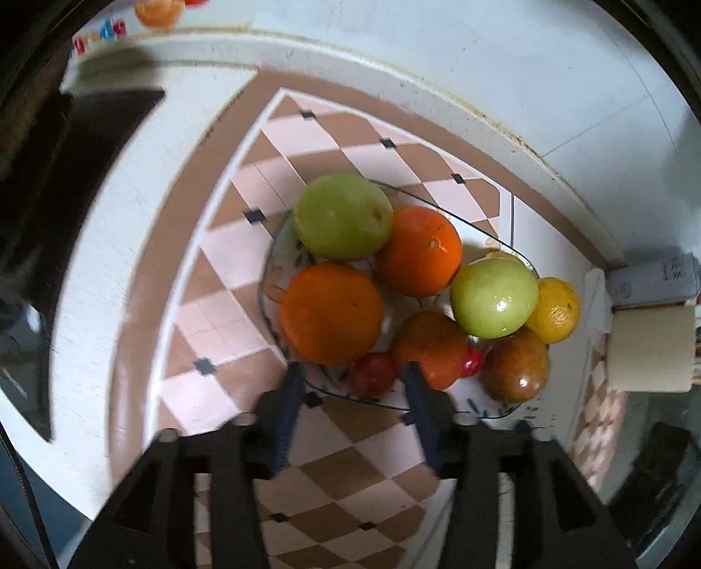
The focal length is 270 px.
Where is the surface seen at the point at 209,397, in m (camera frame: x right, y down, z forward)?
(-0.106, 0.074, 0.169)

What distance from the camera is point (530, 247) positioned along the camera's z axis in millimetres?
272

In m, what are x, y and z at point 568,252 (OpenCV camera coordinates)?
(0.317, -0.066, 0.300)

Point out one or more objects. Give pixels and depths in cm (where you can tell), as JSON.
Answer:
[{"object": "beige roll", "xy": [649, 346]}, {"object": "small red tomato", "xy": [373, 374], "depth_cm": 16.0}, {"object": "dark stove", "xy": [57, 184]}, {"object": "glass bowl", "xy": [281, 258]}, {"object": "grey box", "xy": [653, 280]}]

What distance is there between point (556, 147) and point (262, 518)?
492 mm

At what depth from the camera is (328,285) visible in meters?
0.145

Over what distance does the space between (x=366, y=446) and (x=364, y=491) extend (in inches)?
1.87

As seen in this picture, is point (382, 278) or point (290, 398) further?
point (382, 278)

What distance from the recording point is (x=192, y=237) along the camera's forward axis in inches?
7.00

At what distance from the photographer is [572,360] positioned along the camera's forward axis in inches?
11.05

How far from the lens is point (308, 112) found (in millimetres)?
215

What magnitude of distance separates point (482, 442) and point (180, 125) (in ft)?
1.030

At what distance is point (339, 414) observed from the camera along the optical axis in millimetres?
193

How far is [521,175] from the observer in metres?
0.276

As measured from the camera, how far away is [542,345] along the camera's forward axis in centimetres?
18.1

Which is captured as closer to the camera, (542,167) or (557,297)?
(557,297)

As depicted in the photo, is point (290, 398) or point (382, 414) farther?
point (382, 414)

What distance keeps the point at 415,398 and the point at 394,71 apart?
0.288m
